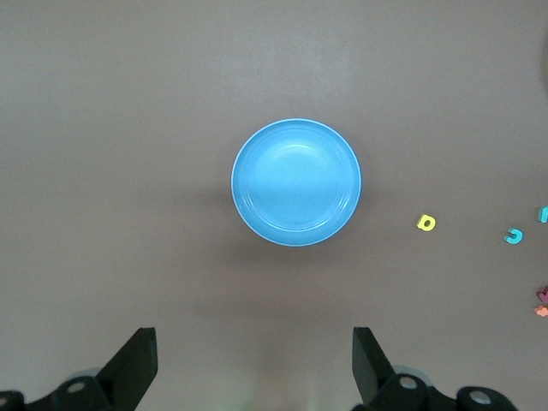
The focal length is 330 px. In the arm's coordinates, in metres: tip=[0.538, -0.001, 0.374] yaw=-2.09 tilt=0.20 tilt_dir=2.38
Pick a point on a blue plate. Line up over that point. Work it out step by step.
Blue plate: at (295, 171)
Where the gripper would land: (281, 182)
Offset right in the image ≈ 0.024 m
Offset up in the image ≈ 0.017 m
Image right, in the arm's axes = (cos(yaw), sin(yaw)) = (cos(-2.09), sin(-2.09)) = (-0.496, -0.868)
Image up, in the arm's axes = (-sin(yaw), cos(yaw)) = (0.868, -0.496)
Move = offset right × image right + offset up × image up = 0.024 × (-0.496, -0.868) + 0.017 × (0.868, -0.496) = (0.003, -0.029) m
Goal = tip + move = (0.538, -0.001) + (0.003, -0.029) = (0.541, -0.030) m
Distance to move = √(0.003² + (-0.029)²) = 0.029 m
Lined up before moving (within 0.02 m)? 0.029 ≥ 0.02, so no
